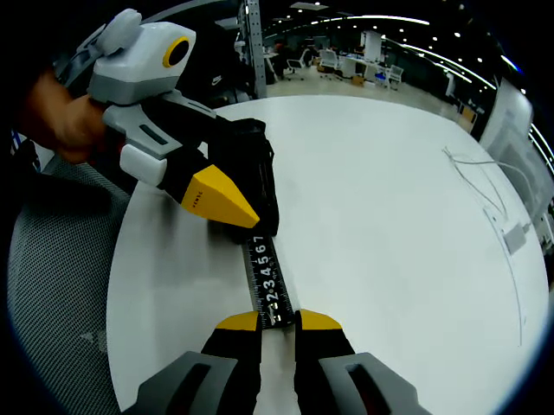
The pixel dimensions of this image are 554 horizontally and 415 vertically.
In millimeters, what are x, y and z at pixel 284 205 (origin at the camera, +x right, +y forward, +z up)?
(6, 177, 13)

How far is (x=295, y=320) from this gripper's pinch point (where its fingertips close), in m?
0.021

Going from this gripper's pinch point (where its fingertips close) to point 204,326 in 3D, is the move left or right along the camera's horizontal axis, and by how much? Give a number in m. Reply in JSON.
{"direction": "left", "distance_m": 0.062}

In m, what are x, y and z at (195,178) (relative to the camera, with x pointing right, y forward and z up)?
(-0.048, 0.097, 0.023)

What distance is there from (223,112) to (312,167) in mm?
319

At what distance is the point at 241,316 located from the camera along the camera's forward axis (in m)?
0.090

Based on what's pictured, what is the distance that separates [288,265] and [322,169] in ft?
0.394

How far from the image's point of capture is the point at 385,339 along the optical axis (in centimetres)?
10.2

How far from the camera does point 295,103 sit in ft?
1.197

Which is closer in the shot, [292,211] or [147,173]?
[147,173]

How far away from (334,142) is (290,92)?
2.901m

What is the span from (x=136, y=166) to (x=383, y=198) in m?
0.218

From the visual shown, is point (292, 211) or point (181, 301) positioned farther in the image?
point (292, 211)

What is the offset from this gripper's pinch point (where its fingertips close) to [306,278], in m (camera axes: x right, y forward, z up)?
(0.018, 0.012, 0.015)

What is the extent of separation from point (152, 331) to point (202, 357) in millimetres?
115

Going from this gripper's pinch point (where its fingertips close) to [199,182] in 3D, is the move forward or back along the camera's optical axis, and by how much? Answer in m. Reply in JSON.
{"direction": "back", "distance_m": 0.027}

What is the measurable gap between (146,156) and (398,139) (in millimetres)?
338

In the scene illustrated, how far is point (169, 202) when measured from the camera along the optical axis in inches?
7.92

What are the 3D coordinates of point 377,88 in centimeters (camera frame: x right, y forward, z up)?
(213.5, 275.7, 280.5)

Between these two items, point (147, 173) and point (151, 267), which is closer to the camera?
point (147, 173)

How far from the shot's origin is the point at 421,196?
6.86 inches

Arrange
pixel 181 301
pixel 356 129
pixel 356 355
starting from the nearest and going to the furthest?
1. pixel 356 355
2. pixel 181 301
3. pixel 356 129

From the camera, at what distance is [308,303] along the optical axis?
0.127 meters

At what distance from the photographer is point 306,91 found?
2.452 m

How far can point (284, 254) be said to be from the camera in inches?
5.91

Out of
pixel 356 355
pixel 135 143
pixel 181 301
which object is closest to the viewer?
pixel 356 355

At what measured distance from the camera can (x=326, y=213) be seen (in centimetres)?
17.0
